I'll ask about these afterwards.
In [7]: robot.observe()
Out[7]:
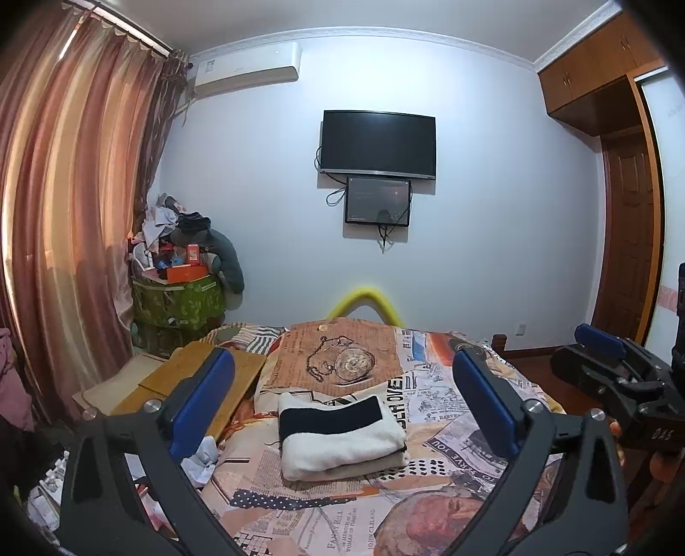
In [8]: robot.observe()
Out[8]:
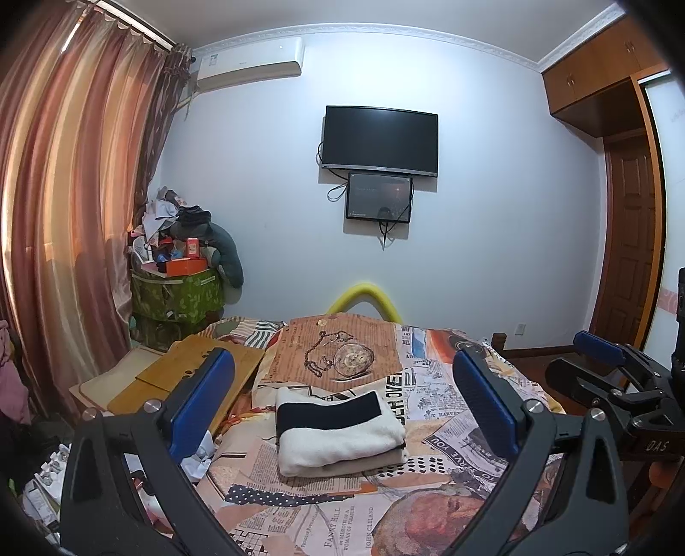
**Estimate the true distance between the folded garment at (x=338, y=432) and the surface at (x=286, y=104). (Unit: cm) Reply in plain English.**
My estimate is 189 cm.

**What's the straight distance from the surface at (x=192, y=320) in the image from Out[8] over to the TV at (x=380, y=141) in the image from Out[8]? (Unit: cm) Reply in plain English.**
I'd say 157 cm.

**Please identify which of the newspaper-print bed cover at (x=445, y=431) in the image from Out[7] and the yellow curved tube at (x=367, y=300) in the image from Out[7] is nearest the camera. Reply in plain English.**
Going with the newspaper-print bed cover.

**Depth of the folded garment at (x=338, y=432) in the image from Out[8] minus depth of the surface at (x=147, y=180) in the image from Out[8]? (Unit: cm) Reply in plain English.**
Just about -110 cm.

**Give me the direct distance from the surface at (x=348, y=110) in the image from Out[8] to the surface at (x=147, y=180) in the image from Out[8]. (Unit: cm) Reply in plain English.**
Roughly 155 cm.

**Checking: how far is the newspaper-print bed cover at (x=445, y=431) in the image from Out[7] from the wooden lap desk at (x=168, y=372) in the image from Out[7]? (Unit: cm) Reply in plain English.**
Around 82 cm.

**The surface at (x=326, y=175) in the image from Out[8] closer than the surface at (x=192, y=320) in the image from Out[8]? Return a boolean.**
False

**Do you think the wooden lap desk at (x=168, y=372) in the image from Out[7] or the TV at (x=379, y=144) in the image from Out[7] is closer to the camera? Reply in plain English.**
The wooden lap desk, by the look of it.

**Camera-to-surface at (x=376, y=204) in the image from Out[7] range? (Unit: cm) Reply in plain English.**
Around 155 cm.

